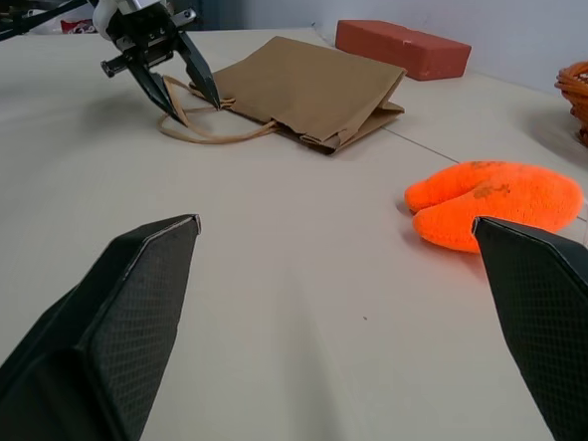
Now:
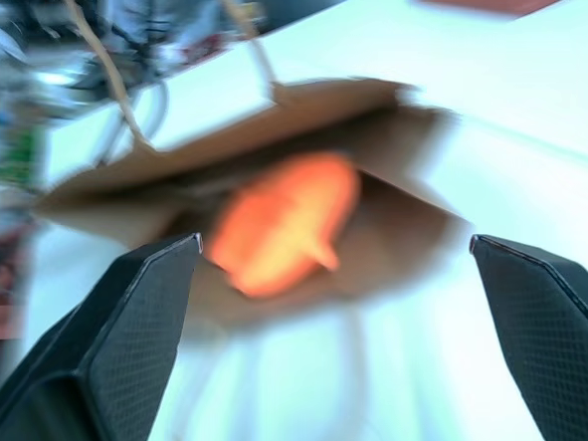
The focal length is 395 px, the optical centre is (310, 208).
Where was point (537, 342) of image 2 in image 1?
on the gripper
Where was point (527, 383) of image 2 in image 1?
on the gripper
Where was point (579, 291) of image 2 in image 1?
on the gripper
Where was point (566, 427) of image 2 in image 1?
on the gripper
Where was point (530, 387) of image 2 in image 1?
on the gripper
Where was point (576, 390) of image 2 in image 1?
on the gripper
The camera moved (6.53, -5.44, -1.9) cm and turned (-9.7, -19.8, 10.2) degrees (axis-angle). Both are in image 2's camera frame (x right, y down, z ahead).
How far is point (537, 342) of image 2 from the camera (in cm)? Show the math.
Same point in image 1: it moves with the camera, so can't triangulate
Estimated depth ≈ 7.4 cm
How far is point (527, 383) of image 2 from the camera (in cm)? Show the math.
Same point in image 1: it moves with the camera, so can't triangulate
Estimated depth ≈ 7.7 cm
